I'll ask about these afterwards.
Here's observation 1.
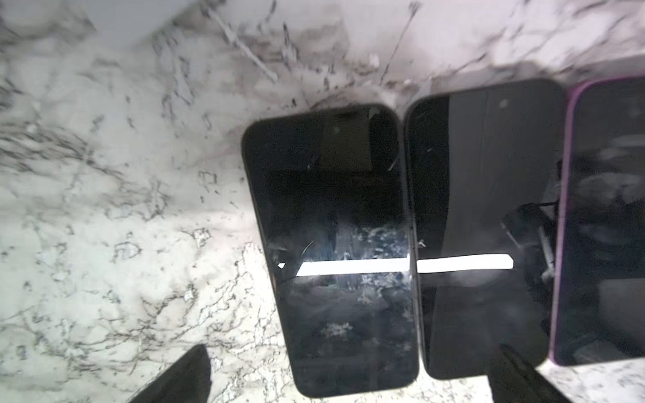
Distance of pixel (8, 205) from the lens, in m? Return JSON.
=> {"value_m": 0.152}
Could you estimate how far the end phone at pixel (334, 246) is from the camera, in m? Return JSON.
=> {"value_m": 0.140}
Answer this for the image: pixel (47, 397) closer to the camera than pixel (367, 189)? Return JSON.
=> {"value": false}
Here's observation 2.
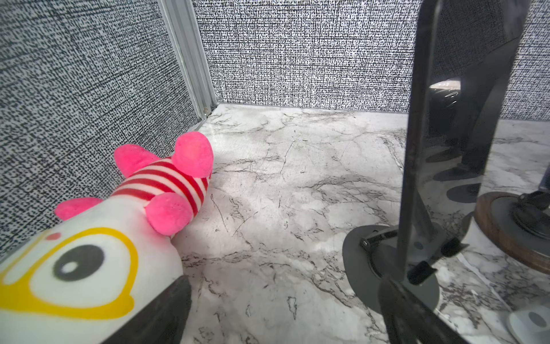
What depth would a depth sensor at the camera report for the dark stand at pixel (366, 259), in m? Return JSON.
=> {"value_m": 0.189}
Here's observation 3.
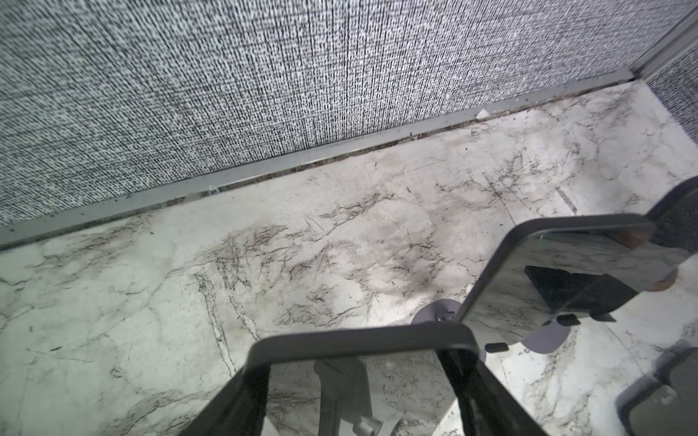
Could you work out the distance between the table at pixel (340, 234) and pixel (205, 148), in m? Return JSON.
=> {"value_m": 0.191}
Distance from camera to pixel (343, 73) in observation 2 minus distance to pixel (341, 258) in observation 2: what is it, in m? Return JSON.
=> {"value_m": 0.209}
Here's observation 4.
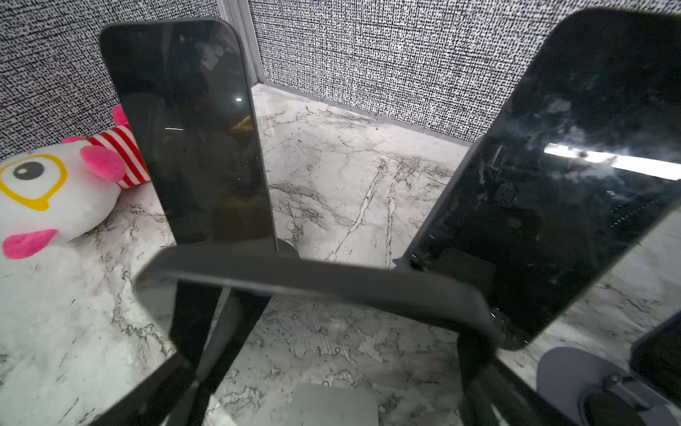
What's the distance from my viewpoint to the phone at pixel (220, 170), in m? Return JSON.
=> {"value_m": 0.149}
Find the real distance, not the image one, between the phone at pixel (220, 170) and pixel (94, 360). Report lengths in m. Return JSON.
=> {"value_m": 0.194}
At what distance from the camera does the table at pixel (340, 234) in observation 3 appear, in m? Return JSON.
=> {"value_m": 0.297}
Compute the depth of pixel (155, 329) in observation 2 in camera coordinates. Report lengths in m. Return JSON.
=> {"value_m": 0.069}
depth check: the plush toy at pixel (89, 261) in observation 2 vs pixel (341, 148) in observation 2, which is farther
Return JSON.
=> {"value": "pixel (341, 148) in observation 2"}
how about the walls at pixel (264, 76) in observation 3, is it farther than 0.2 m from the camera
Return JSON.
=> {"value": true}
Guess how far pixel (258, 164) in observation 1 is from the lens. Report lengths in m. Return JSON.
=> {"value_m": 0.131}
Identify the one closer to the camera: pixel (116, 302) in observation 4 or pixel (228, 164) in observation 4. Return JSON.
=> {"value": "pixel (228, 164) in observation 4"}
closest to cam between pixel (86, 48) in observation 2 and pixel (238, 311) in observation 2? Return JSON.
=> {"value": "pixel (238, 311) in observation 2"}
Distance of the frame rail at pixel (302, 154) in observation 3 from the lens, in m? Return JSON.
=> {"value_m": 0.344}
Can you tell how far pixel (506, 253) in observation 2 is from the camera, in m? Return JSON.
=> {"value_m": 0.191}
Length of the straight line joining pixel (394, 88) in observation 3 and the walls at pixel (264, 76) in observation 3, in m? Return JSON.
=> {"value_m": 0.163}
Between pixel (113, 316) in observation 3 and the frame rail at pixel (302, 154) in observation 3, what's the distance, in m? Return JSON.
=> {"value_m": 0.263}
